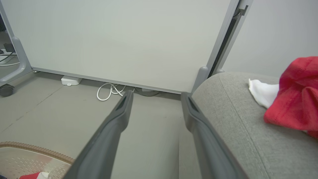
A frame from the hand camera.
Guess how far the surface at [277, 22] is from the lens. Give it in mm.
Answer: 437 millimeters
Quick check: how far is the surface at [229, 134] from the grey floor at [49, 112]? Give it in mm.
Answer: 688 millimeters
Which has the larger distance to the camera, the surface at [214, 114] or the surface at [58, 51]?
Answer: The surface at [58, 51]
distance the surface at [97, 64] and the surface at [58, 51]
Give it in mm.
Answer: 200 millimeters
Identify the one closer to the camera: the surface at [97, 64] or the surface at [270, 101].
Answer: The surface at [270, 101]
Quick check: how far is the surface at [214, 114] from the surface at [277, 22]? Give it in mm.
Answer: 514 millimeters
